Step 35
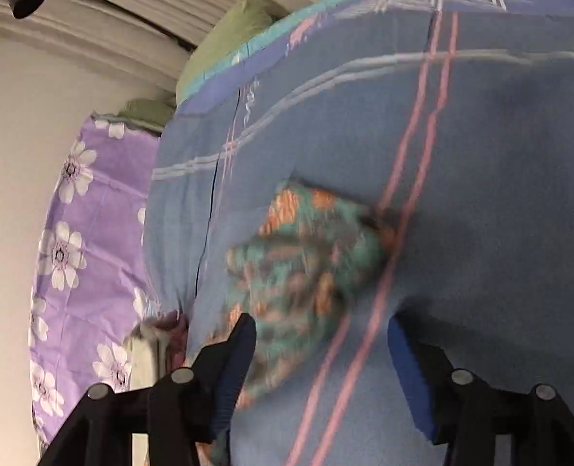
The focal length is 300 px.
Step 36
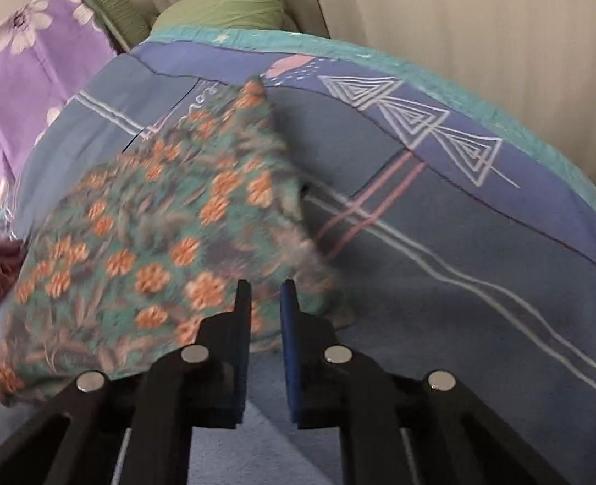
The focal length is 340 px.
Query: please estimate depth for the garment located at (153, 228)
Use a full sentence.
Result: The distance from the camera to the garment located at (153, 228) is 191 mm.
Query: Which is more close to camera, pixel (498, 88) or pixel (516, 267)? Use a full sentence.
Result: Measured from the camera, the closer of pixel (498, 88) and pixel (516, 267) is pixel (516, 267).
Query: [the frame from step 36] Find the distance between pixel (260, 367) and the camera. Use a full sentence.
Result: The z-distance from the camera to pixel (260, 367) is 156 mm.
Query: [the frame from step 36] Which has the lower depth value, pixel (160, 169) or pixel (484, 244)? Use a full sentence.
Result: In the depth comparison of pixel (160, 169) and pixel (484, 244), the closer one is pixel (484, 244).
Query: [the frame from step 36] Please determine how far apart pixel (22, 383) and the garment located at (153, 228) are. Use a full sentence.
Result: As the crow flies, pixel (22, 383) to the garment located at (153, 228) is 136 mm.
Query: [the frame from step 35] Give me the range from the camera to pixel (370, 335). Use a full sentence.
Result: Pixel (370, 335) is at a depth of 121 mm.
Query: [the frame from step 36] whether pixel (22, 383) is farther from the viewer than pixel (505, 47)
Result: nope
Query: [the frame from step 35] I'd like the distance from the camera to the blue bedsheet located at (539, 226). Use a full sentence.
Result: In camera coordinates, the blue bedsheet located at (539, 226) has a depth of 90 mm.
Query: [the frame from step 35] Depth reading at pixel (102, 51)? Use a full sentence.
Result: The distance from the camera to pixel (102, 51) is 873 mm.
